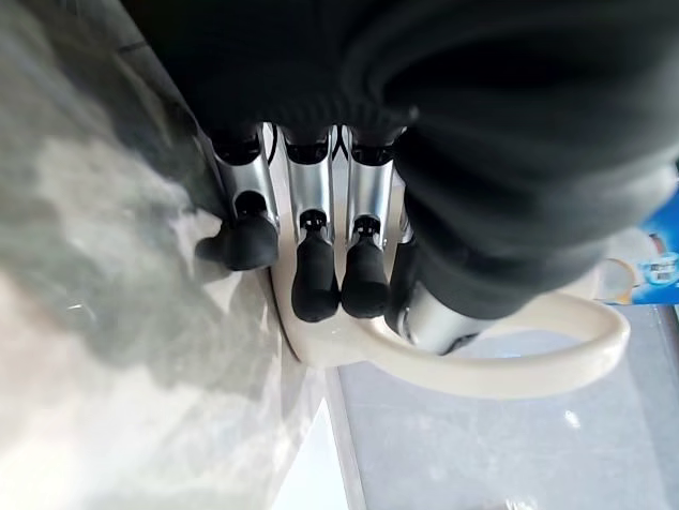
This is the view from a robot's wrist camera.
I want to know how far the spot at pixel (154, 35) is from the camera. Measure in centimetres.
About 6.6 cm.
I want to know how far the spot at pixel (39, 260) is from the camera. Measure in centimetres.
About 5.2 cm.
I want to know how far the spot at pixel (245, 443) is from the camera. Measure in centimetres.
About 10.9 cm.
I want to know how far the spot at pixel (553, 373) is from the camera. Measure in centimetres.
About 12.4 cm.
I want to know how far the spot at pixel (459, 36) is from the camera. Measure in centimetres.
About 4.5 cm.
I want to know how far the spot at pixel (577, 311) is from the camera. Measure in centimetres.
About 14.2 cm.
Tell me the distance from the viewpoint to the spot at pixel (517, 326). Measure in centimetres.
About 15.6 cm.
